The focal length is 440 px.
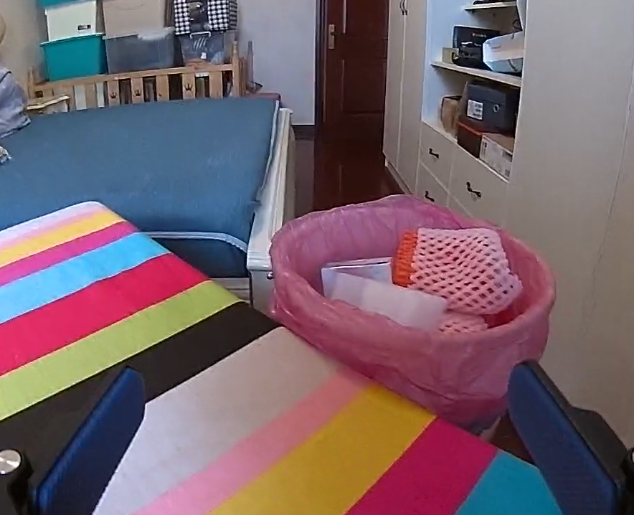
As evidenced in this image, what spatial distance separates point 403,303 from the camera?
0.33 meters

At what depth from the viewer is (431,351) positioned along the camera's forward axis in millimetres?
244

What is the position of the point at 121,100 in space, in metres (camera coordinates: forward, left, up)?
(3.018, 1.512, 1.191)

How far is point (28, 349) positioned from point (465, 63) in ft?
5.79

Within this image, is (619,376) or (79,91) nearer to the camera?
(619,376)

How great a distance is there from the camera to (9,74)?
172.3cm

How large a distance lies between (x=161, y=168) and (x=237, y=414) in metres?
0.95

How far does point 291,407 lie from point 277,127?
1827 mm

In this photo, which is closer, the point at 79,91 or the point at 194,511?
the point at 194,511

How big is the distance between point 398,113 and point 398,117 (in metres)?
0.03

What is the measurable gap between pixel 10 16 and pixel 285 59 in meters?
2.46

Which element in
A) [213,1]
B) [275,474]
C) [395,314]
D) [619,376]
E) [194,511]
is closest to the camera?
[194,511]

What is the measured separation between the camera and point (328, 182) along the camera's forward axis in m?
2.94

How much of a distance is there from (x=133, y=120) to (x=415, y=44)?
1444 mm

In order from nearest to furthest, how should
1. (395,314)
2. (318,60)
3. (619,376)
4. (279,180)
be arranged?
(395,314) < (619,376) < (279,180) < (318,60)

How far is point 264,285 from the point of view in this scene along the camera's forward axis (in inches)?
34.67

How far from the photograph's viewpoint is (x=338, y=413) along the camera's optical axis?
243mm

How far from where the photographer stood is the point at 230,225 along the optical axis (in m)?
0.90

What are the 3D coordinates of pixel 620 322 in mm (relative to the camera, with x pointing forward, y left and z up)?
(689, -573, -128)

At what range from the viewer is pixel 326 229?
0.42 metres

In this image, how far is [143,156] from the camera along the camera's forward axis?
1.18 metres

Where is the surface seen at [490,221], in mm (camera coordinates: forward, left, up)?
(1311, -542, 111)

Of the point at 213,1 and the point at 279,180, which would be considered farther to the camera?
the point at 213,1
